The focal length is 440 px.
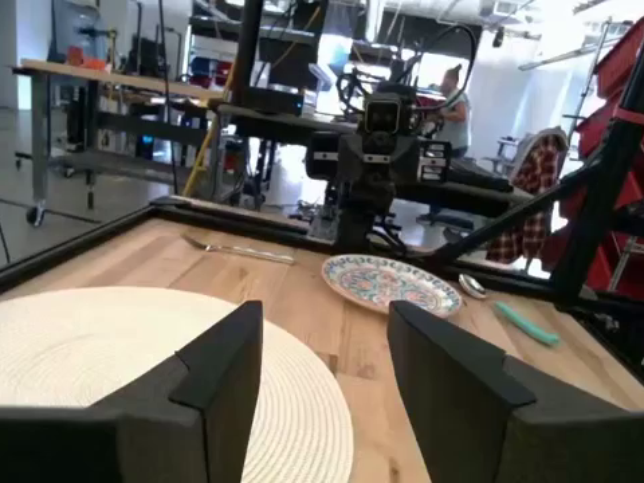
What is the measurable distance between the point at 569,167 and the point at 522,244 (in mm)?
491

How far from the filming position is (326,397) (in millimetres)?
372

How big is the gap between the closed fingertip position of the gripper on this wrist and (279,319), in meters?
0.404

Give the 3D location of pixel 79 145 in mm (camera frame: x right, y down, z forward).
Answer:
(-1977, -782, 3397)

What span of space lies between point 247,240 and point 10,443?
72.3 cm

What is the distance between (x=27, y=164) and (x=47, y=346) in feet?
14.637

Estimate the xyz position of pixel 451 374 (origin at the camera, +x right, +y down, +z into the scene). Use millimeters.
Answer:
(22, 23, 77)

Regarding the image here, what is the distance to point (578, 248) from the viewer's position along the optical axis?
726 millimetres

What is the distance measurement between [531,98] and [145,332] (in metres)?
5.382

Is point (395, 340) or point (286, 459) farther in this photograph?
point (286, 459)

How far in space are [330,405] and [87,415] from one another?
0.354 metres

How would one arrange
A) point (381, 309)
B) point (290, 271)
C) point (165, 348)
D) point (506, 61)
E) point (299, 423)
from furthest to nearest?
point (506, 61) > point (290, 271) > point (381, 309) > point (165, 348) > point (299, 423)

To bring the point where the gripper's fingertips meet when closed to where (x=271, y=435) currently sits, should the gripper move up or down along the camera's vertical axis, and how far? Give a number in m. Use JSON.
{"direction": "down", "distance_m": 0.123}

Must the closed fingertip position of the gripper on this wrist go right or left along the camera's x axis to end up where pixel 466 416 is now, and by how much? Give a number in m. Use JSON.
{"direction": "right", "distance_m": 0.022}

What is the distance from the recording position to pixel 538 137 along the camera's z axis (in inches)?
93.64

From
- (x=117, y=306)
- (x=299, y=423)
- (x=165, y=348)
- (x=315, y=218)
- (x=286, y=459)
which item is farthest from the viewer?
(x=315, y=218)

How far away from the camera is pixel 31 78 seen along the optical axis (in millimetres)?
2724

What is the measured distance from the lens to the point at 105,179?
3.882 m

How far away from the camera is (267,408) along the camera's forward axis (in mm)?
344

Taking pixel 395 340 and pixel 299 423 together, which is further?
pixel 299 423

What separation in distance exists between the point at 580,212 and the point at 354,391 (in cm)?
54.1

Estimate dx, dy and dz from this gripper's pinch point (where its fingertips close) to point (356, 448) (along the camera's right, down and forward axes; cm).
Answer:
(2.3, 13.4, 21.4)

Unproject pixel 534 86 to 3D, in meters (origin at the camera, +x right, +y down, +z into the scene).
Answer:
(2.292, -1.680, 4.886)

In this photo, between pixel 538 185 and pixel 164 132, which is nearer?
pixel 538 185

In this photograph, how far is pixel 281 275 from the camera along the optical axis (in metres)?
0.629

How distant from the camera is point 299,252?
736mm

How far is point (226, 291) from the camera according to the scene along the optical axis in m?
0.546
